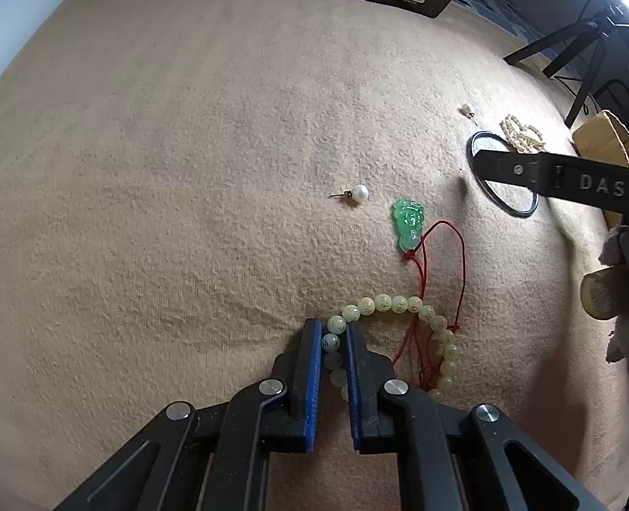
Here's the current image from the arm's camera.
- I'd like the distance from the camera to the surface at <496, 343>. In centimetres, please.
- about 13.2 centimetres
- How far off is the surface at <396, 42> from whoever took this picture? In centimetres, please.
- about 20.5 centimetres
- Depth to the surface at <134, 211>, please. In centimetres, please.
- about 11.7 centimetres
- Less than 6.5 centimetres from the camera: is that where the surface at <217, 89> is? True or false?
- false
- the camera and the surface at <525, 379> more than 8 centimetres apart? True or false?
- true
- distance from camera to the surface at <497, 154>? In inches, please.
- about 5.5 inches
